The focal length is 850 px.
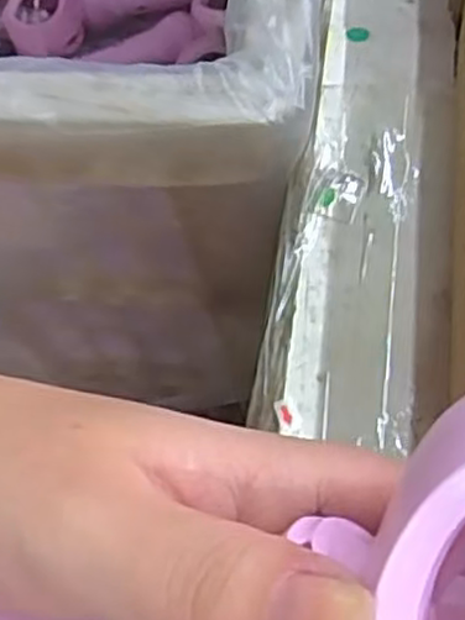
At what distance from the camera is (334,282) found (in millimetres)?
295

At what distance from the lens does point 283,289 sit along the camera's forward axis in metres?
0.294

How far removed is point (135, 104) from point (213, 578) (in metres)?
0.198

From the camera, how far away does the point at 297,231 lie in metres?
0.303

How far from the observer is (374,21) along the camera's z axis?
341 millimetres

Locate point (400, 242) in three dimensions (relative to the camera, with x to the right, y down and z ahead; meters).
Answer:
(0.060, -0.024, 0.299)

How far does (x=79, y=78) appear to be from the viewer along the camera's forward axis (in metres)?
0.305

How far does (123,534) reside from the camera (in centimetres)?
15.2

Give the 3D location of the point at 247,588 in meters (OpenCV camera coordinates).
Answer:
(0.003, 0.043, 0.142)

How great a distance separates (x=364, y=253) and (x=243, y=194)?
67mm

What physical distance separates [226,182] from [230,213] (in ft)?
0.082

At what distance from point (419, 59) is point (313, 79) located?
0.060m

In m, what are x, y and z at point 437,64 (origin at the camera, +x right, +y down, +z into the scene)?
(0.083, -0.100, 0.331)

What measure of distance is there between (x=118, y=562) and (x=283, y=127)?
0.597ft

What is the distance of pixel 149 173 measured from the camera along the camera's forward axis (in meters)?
0.336

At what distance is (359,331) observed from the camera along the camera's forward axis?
280mm

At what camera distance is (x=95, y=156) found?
0.328m
